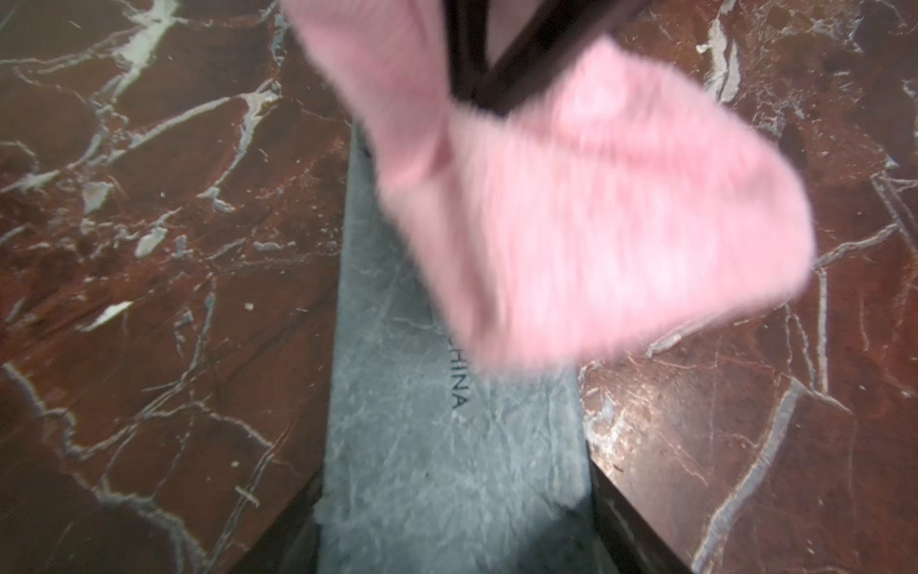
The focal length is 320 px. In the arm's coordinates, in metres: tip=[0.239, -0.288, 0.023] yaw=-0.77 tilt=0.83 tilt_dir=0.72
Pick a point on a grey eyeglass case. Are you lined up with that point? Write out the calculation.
Grey eyeglass case: pixel (447, 447)
Where the gripper would land if lowered vertically: (458, 466)
Offset right in the picture ≈ -0.004 m
Offset up in the picture ≈ 0.007 m
Picture right, in the arm's axes = (cos(yaw), sin(yaw)) = (cos(-0.77), sin(-0.77)) = (0.718, -0.696)
Picture up, in the arm's axes = (-sin(yaw), cos(yaw)) = (0.696, 0.718)
Move = offset right * picture right + offset up * picture up = -0.004 * (0.718, -0.696) + 0.007 * (0.696, 0.718) = (0.002, 0.008) m
Goal = tip + move = (0.239, -0.288) + (0.002, 0.008) = (0.241, -0.280) m
Distance to move = sqrt(0.002^2 + 0.008^2) = 0.008 m
Lined up (within 0.02 m)? 0.008 < 0.02, so yes
